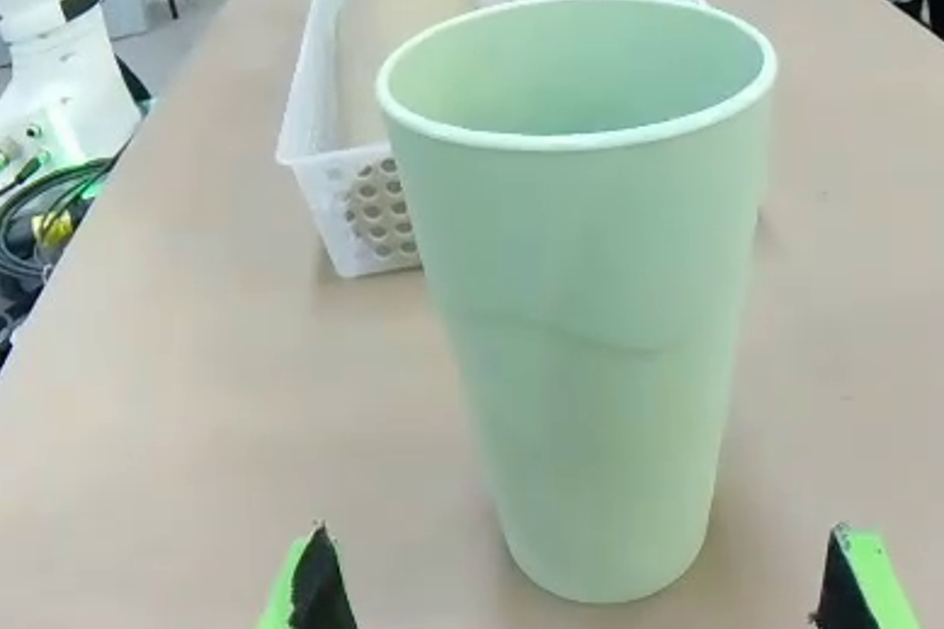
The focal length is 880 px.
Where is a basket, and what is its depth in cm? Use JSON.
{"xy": [350, 161], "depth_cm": 35.0}
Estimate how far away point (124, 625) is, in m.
0.25
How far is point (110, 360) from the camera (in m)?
0.36
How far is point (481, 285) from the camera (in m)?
0.18
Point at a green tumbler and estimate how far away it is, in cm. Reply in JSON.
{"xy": [581, 314], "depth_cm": 18.3}
